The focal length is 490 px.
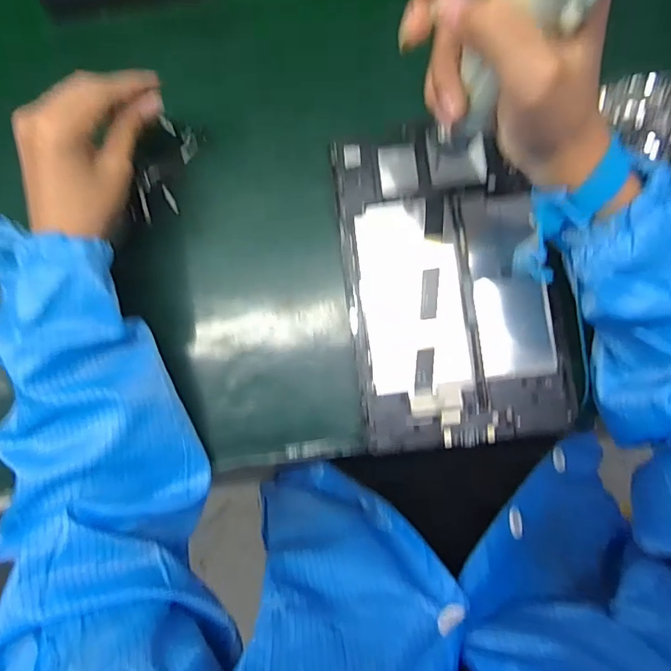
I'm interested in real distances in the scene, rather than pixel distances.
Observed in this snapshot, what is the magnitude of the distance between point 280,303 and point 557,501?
13.28 inches

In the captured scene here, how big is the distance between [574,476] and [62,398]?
49.4cm

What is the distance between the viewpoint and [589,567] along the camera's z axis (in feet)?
1.51

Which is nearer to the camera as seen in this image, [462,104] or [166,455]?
[462,104]

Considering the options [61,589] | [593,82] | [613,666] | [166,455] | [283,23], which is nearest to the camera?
[593,82]

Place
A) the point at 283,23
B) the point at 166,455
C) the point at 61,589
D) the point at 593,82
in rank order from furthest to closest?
1. the point at 283,23
2. the point at 166,455
3. the point at 61,589
4. the point at 593,82

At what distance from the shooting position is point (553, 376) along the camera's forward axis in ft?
1.16

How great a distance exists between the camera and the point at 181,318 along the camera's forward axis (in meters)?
0.45

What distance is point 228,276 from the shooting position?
474 millimetres

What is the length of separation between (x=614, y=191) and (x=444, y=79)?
4.09 inches

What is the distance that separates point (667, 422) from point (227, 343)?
1.011 feet

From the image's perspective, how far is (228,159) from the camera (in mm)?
455

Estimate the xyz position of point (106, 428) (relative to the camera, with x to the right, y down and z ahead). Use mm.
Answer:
(-159, 64, 340)

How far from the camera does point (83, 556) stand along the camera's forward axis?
12.87 inches

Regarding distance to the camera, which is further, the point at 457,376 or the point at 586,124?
the point at 457,376

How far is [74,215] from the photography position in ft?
1.05

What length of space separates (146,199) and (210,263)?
0.257 feet

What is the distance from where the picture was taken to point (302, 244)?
501 millimetres

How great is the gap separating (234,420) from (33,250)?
7.38 inches

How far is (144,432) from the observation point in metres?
0.36

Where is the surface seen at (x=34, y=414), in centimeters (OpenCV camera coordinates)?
(-19.6, 5.2, 32.1)

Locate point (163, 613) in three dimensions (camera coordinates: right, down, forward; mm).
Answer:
(-114, 184, 326)

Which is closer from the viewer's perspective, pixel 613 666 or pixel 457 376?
pixel 613 666
